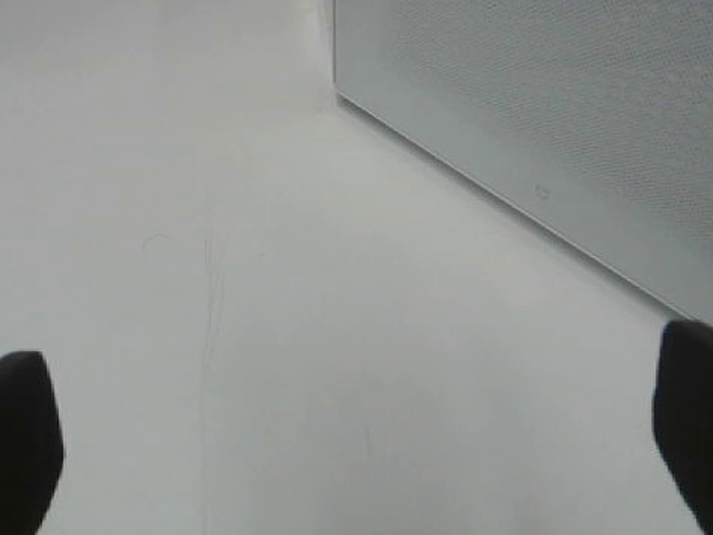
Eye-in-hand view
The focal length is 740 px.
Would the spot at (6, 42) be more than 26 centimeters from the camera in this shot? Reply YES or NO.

YES

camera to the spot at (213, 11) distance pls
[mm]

615 millimeters

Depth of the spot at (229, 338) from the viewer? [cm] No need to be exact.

43 centimeters

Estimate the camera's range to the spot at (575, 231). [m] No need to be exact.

0.45 meters

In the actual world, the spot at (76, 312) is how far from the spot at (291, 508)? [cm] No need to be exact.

17 centimeters

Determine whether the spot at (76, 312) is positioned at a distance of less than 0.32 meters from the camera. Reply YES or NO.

NO

